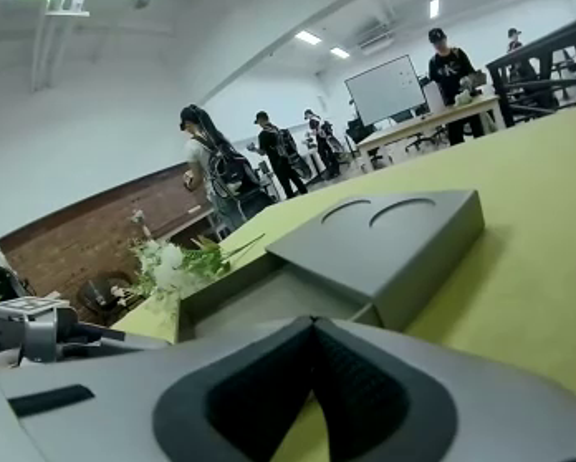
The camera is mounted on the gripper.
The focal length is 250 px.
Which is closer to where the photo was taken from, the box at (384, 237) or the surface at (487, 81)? the box at (384, 237)
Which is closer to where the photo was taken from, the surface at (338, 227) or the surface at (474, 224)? the surface at (474, 224)
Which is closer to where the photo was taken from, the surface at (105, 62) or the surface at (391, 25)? the surface at (105, 62)
